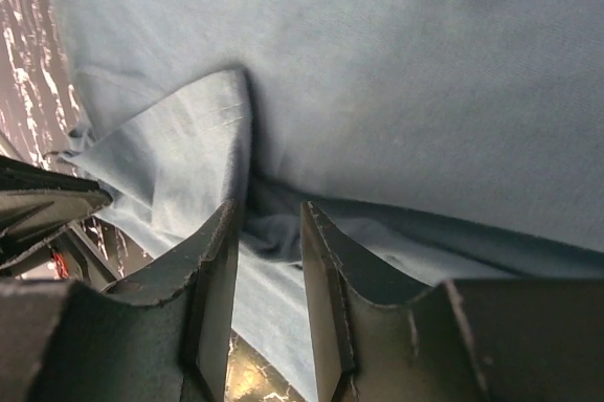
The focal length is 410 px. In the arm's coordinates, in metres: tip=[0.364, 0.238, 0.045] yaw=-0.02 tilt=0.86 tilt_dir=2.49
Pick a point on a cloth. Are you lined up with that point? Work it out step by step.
Cloth: pixel (272, 70)
Spot straight below the gripper: (316, 182)
Offset right in the picture: about -0.024 m
Offset up in the picture: about 0.043 m
Picture right, in the arm's axes = (cos(yaw), sin(yaw)) = (cos(-0.02), sin(-0.02)) = (1.000, -0.020)
Picture up, in the arm's axes = (-sin(yaw), cos(yaw)) = (0.020, 1.000)
Move = offset right * picture right + offset up * picture up = -0.024 * (1.000, -0.020) + 0.043 * (0.020, 1.000) = (-0.023, 0.043) m
New position = tip + move = (0.364, 0.238) + (-0.023, 0.043) = (0.341, 0.281) m
Distance to move = sqrt((-0.023)^2 + 0.043^2) = 0.049 m
Lined up (within 0.02 m)? 0.049 >= 0.02, so no
